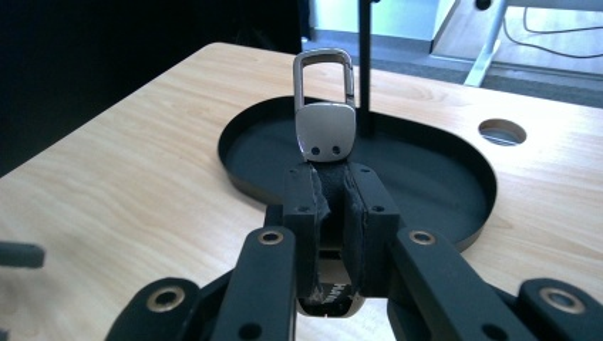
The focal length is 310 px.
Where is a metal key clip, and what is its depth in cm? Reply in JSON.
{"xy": [324, 118], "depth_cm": 11.7}
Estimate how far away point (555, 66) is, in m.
1.532
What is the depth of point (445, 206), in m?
0.295
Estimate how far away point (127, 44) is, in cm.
110.7
